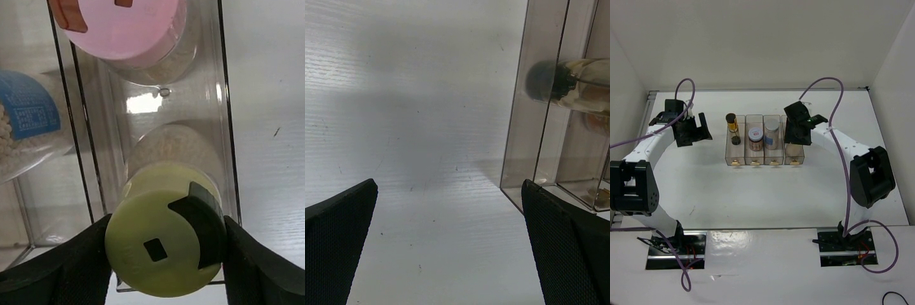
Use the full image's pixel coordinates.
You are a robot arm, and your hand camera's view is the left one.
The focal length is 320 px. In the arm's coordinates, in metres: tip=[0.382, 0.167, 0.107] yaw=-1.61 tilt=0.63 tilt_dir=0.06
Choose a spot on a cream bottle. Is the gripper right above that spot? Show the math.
Cream bottle: pixel (157, 248)
Spot straight below the gripper: (167, 222)
Gap right in the image ~ 0.000 m
Gap up in the image ~ 0.003 m
Image right, in the arm's axes = (cos(yaw), sin(yaw)) = (cos(-1.61), sin(-1.61)) = (-0.039, -0.999)
Image up, in the arm's axes = (-sin(yaw), cos(yaw)) = (0.999, -0.039)
Move = gap right * image right + gap up * image up = 0.000 * (-0.039, -0.999) + 0.003 * (0.999, -0.039) = (0.003, 0.000) m
New position = tip + move = (0.382, 0.167) + (0.003, 0.000) = (0.385, 0.167) m
Distance to move = sqrt(0.003**2 + 0.000**2) = 0.003 m
Lined up (within 0.02 m)? 0.003 < 0.02, so yes
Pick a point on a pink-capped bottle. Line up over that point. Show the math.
Pink-capped bottle: pixel (120, 20)
Spot straight below the gripper: (167, 222)
Gap right in the image ~ -0.014 m
Gap up in the image ~ 0.083 m
Image right, in the arm's axes = (cos(yaw), sin(yaw)) = (cos(-1.61), sin(-1.61)) = (-0.039, -0.999)
Image up, in the arm's axes = (-sin(yaw), cos(yaw)) = (0.999, -0.039)
Move = gap right * image right + gap up * image up = -0.014 * (-0.039, -0.999) + 0.083 * (0.999, -0.039) = (0.083, 0.011) m
New position = tip + move = (0.382, 0.167) + (0.083, 0.011) = (0.465, 0.178) m
Distance to move = sqrt(0.083**2 + 0.011**2) = 0.084 m
Lined up before the move (within 0.02 m)? 0.084 >= 0.02, so no
